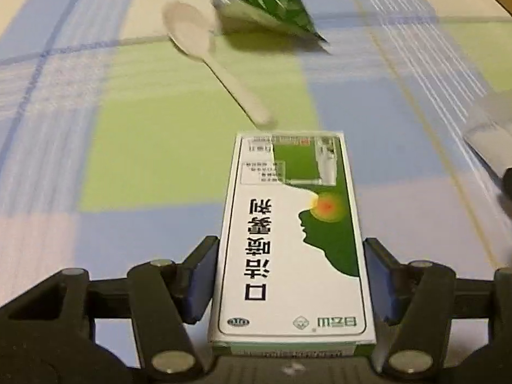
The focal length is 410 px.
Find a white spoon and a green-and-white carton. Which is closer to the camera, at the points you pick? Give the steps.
White spoon: at (187, 26), depth ≈ 33.0 cm
Green-and-white carton: at (293, 293), depth ≈ 12.2 cm
Depths: 12.2 < 33.0
Answer: green-and-white carton
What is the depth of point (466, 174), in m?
0.23
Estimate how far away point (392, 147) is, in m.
0.24
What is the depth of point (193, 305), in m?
0.10
